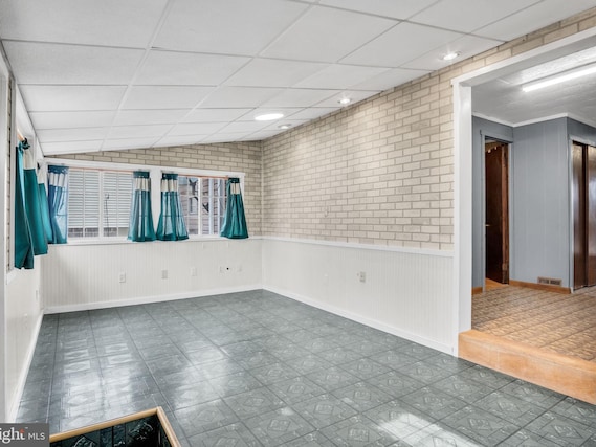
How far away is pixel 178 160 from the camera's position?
6.38 m

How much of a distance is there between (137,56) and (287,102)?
213 cm

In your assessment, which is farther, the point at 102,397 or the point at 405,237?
the point at 405,237

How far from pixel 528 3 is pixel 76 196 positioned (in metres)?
5.87

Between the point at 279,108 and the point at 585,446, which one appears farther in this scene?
the point at 279,108

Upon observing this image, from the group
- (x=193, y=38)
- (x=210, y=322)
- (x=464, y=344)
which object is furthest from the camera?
(x=210, y=322)

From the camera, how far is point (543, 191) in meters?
5.78

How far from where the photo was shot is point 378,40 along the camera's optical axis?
2.83m

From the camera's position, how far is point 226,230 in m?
6.79

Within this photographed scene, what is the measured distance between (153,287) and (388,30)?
16.8 feet

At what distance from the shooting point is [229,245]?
6.82 metres

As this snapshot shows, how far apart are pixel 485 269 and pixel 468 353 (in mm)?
3236

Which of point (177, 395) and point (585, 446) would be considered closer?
point (585, 446)

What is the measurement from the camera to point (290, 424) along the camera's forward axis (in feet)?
8.13

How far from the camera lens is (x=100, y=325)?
484 cm

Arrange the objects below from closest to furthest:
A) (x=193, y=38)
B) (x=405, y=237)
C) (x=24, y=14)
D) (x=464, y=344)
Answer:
(x=24, y=14) → (x=193, y=38) → (x=464, y=344) → (x=405, y=237)

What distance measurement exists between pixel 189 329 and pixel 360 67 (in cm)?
348

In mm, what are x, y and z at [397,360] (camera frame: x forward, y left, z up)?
(3487, -921, -1267)

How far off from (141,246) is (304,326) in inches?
118

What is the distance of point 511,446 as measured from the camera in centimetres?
216

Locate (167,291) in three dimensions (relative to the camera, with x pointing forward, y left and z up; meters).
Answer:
(6.26, 2.11, -1.10)

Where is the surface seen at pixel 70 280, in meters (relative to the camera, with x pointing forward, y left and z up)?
(5.52, 3.21, -0.80)

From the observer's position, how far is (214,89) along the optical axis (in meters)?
3.44
